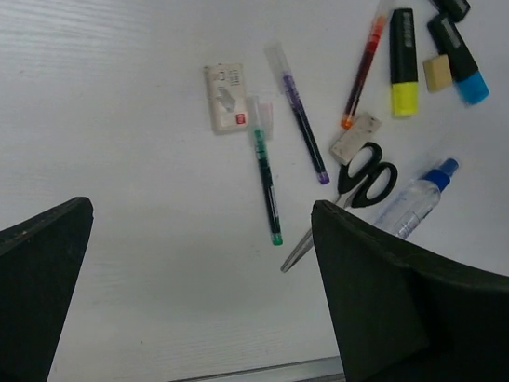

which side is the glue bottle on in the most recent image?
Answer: right
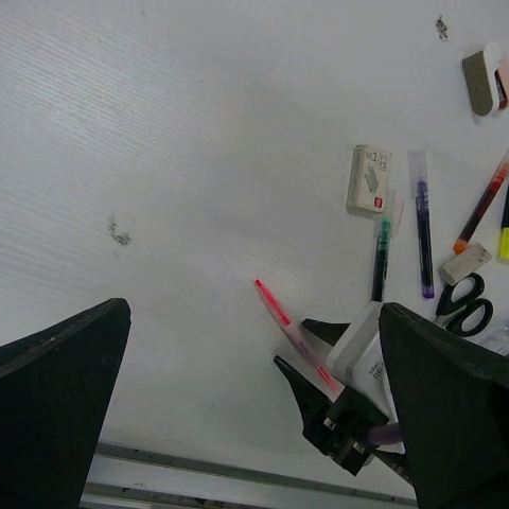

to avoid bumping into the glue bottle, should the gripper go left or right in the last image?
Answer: left
